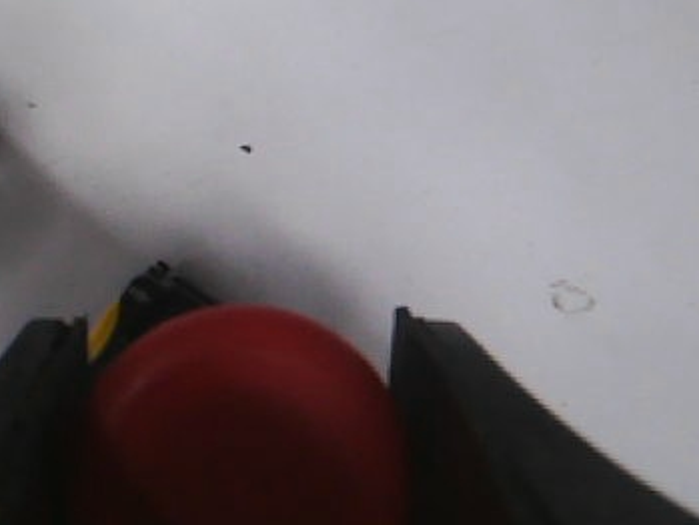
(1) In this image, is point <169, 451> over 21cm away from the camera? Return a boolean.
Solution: false
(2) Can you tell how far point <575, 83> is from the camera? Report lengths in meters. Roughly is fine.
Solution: 0.20m from the camera.
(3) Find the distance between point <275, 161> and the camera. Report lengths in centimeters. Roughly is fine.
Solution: That's 19cm.
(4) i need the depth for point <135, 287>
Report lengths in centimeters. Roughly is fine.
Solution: About 16cm from the camera.
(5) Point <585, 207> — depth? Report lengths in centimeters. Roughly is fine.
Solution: I'd estimate 20cm.
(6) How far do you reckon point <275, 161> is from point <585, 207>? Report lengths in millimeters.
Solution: Close to 63mm.
